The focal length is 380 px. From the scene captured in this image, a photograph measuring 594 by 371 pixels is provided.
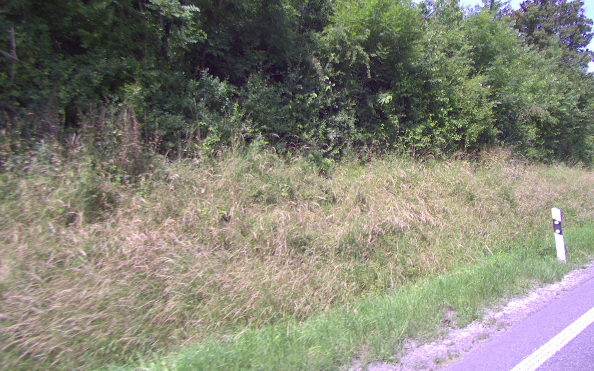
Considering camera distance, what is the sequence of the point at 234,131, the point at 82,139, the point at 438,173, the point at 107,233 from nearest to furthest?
the point at 107,233 < the point at 82,139 < the point at 234,131 < the point at 438,173

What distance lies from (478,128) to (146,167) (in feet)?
36.4

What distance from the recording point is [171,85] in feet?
24.1

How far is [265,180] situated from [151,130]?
214 cm

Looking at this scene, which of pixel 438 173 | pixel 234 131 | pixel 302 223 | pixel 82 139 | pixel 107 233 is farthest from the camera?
pixel 438 173

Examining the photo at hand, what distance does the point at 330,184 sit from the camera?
7421 millimetres

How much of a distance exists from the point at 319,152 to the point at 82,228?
5544 millimetres

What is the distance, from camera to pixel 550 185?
13.5 m

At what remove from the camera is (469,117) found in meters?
12.6

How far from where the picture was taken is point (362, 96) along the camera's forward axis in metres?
10.5

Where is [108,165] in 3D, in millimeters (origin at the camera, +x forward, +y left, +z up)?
(5840, 2797, 299)

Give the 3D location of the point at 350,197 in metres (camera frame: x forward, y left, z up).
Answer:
(7.44, -1.06, -0.22)

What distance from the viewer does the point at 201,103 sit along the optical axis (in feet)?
24.6

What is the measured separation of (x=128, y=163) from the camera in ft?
19.6

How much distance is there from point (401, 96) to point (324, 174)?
4028mm

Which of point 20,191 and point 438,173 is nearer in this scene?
point 20,191

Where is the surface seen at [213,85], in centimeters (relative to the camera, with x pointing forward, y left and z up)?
(757, 164, 191)

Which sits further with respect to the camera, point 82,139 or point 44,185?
point 82,139

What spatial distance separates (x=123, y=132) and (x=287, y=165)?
10.5 feet

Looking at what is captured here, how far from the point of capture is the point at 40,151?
5098 millimetres

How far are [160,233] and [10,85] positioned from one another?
343 cm

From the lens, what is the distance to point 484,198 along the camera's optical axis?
31.1 ft

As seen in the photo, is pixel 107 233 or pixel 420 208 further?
pixel 420 208
